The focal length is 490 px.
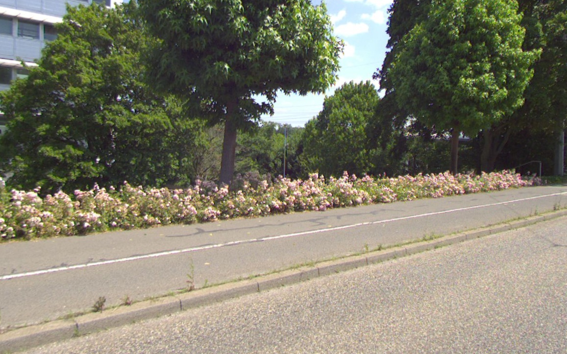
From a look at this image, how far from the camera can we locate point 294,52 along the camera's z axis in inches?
379

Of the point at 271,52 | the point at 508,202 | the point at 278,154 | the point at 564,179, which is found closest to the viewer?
the point at 271,52

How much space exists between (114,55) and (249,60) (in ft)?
41.7

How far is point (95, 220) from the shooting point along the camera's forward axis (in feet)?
24.6

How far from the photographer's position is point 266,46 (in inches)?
373

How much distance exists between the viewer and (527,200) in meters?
14.3

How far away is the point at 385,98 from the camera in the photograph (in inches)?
980

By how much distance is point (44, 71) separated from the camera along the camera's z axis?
779 inches

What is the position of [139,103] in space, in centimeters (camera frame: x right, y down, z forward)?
(-629, -308, 2067)

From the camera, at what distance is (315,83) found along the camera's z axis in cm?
1058

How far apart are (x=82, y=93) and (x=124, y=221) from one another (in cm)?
1452

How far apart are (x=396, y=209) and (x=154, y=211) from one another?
5.65 m

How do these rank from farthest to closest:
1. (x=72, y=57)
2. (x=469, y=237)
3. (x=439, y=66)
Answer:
(x=72, y=57) > (x=439, y=66) > (x=469, y=237)

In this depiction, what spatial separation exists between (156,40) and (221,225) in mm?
4009

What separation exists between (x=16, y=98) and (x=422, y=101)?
59.2ft

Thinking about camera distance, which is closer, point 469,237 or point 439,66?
point 469,237

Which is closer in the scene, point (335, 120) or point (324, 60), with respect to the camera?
point (324, 60)

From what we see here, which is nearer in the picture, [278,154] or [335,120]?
[335,120]

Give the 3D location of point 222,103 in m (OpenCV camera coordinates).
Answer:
(-1.55, -1.78, 12.05)

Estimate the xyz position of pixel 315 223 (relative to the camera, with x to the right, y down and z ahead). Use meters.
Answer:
(0.57, 0.82, 9.12)

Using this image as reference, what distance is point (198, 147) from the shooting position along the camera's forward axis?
24.9 meters

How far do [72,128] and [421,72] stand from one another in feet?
47.5

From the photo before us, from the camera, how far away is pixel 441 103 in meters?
18.8
